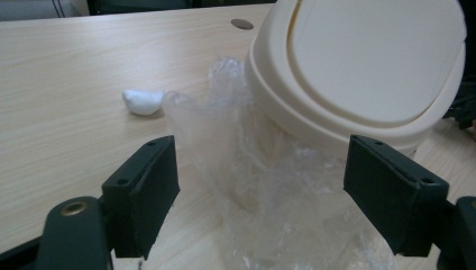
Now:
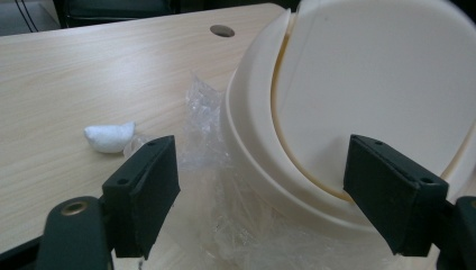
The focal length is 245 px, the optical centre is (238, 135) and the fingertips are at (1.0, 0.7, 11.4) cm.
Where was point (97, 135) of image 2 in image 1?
[133, 96]
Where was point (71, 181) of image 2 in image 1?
[110, 134]
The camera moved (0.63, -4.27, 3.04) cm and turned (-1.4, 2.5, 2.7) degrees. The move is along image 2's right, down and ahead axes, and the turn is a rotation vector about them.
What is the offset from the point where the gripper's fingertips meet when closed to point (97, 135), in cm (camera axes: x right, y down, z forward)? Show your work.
Same point in image 1: (133, 96)
Lens distortion: small
Corrected for the turn = (133, 96) rotated by (1.4, -2.5, -2.7) degrees = (118, 94)
Disparity in y = 94 - 135 = -41 px
Pixels from centre = 94 - 135 = -41 px
Depth = (focal length * move down - pixels from centre * move ahead) / disparity = (245 * (-4.27) - (-41) * 3.04) / (-41) = (-1046.15 - (-124.64)) / (-41) = -921.51 / (-41) = 22.5 cm
Right of the camera = (x - centre x) * depth / focal length = (97 - 238) * 22.5 / 245 = -12.9 cm
Down from the camera = (y - centre y) * depth / focal length = (135 - 135) * 22.5 / 245 = 0.0 cm
Offset = (right, down, depth) - fingertips = (-12.9, 0.0, 22.5) - (1.0, 0.7, 11.4) = (-13.9, -0.7, 11.1) cm
Between the fingers? no
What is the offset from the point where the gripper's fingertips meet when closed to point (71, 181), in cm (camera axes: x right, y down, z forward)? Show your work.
Same point in image 1: (110, 134)
Lens distortion: small
Corrected for the turn = (110, 134) rotated by (1.4, -2.5, -2.7) degrees = (96, 134)
Disparity in y = 134 - 181 = -47 px
Pixels from centre = 134 - 135 = -1 px
Depth = (focal length * move down - pixels from centre * move ahead) / disparity = (245 * (-4.27) - (-1) * 3.04) / (-47) = (-1046.15 - (-3.04)) / (-47) = -1043.11 / (-47) = 22.2 cm
Right of the camera ≈ -15.3 cm
Down from the camera ≈ 4.3 cm
Offset = (right, down, depth) - fingertips = (-15.3, 4.3, 22.2) - (1.0, 0.7, 11.4) = (-16.3, 3.6, 10.8) cm
Between the fingers? no
